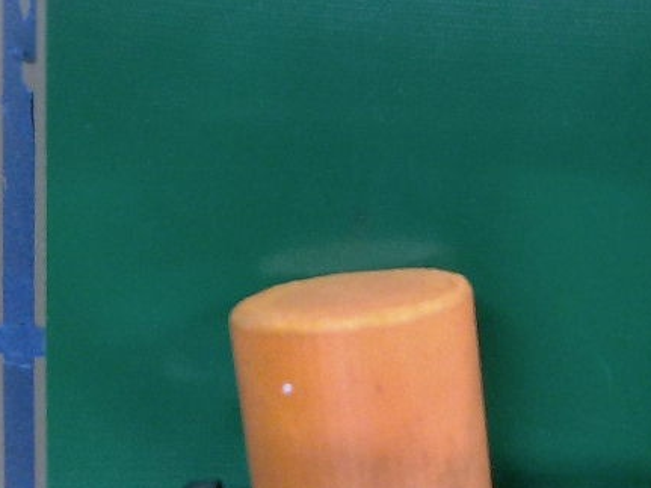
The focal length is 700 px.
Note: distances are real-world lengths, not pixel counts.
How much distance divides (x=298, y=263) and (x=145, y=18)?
2.28 inches

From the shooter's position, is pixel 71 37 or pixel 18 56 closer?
pixel 71 37

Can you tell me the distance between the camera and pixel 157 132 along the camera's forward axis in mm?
147

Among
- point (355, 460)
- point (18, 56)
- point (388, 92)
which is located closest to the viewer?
point (355, 460)

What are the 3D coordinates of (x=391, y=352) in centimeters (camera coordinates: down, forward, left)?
(1.8, 11.7, -1.1)

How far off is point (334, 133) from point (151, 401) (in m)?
0.07

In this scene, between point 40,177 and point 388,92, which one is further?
point 40,177

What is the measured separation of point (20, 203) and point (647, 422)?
7.43 inches

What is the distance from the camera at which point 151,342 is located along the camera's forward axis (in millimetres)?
154

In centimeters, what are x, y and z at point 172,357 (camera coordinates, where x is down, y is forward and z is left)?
(2.4, 15.4, 3.3)

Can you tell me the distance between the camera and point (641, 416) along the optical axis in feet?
0.48

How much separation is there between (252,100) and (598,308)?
84mm

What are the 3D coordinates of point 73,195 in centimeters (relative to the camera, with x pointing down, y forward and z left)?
(-1.0, 15.0, 5.2)

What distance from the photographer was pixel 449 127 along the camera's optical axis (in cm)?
14.3

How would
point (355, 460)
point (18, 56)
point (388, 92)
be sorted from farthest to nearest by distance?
point (18, 56) > point (388, 92) > point (355, 460)

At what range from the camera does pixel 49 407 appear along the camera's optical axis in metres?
0.16

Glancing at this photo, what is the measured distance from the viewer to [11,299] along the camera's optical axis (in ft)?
0.76

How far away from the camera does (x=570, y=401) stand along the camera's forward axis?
0.489ft

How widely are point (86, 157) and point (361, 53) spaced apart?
2.37 inches

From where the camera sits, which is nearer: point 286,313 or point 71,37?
point 286,313

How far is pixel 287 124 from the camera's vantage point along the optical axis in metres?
0.14

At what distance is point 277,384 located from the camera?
4.82 inches

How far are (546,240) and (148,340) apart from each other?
8.7 cm
